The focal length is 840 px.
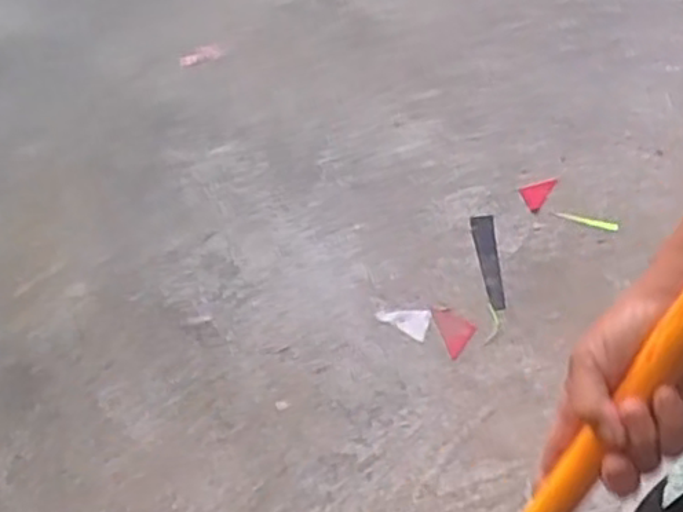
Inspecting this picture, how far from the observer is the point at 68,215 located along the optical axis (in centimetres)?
169.4

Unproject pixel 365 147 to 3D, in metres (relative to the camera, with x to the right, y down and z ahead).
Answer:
(0.050, -0.221, 1.739)

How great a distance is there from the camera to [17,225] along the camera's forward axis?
167.9 cm

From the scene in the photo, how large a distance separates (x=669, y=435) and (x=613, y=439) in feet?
0.098

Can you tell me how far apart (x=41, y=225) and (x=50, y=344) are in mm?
325

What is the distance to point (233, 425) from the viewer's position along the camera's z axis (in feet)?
4.358

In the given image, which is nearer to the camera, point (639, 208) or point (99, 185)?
point (639, 208)

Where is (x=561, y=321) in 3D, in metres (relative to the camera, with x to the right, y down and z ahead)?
(0.365, 0.109, 1.381)

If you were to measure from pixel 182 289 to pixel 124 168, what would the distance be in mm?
402

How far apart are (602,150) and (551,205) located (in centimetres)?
17.0

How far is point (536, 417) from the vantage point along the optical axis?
4.206 feet

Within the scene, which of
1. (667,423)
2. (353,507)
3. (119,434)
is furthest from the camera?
(119,434)

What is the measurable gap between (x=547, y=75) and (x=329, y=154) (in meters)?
0.520

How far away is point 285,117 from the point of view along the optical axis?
1816 millimetres

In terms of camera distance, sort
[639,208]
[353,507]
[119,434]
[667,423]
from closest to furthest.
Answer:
[667,423], [353,507], [119,434], [639,208]

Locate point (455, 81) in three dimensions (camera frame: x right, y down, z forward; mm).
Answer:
(246, -375, 1826)

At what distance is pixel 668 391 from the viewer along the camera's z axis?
43.9 cm

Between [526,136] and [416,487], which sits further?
[526,136]

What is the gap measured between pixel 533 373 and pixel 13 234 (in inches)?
40.73

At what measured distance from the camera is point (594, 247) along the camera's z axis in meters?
1.485

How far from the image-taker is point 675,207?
149.5 cm

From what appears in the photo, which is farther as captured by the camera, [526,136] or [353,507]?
[526,136]

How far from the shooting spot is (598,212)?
5.030ft
